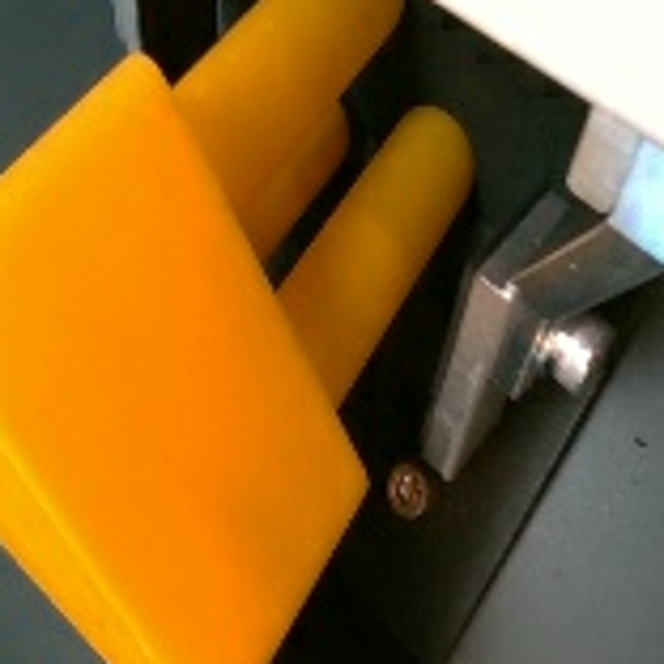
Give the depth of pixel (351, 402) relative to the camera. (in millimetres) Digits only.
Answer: 164
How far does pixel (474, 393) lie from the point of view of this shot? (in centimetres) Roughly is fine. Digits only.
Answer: 13
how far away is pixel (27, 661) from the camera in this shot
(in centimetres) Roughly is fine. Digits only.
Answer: 23
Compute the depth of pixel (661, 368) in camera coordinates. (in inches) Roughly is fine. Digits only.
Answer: 6
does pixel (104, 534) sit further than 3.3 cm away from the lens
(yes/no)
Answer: Yes
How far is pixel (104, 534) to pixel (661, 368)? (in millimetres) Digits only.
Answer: 114
